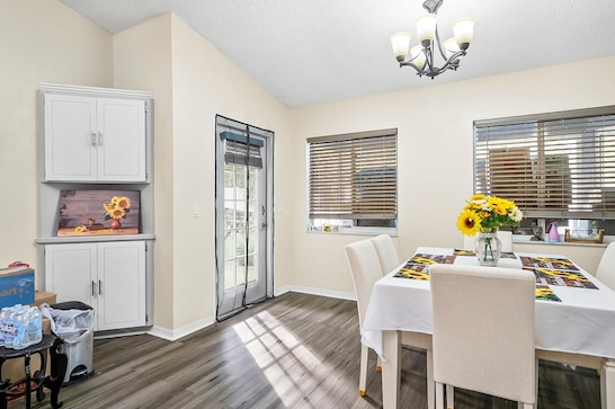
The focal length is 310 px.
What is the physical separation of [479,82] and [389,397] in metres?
3.19

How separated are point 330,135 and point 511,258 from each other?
2.60m

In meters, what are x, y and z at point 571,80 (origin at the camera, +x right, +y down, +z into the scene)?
(2.55, -1.19, 2.94)

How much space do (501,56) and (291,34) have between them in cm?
204

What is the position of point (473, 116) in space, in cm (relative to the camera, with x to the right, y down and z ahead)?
(181, -95, 335)

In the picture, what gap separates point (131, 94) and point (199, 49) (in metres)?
0.79

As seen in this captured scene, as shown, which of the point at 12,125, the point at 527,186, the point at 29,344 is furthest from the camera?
the point at 527,186

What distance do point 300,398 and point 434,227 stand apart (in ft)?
7.66

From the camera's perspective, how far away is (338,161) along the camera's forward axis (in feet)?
13.9

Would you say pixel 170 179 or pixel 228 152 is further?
pixel 228 152

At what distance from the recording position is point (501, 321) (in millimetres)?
1346

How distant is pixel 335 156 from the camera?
167 inches

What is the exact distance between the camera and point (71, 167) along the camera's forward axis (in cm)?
278

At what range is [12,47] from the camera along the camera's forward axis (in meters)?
2.62

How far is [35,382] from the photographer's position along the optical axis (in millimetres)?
1937

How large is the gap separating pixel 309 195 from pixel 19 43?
3.22 m

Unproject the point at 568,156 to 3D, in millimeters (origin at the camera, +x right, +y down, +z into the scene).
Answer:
(2568, -476, 3006)

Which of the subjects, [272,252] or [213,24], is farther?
[272,252]

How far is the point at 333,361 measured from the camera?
2473mm

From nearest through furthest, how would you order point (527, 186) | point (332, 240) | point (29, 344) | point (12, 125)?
point (29, 344), point (12, 125), point (527, 186), point (332, 240)

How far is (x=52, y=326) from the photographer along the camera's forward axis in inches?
84.5

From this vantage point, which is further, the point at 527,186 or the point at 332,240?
the point at 332,240

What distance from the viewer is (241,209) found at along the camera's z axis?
382 cm
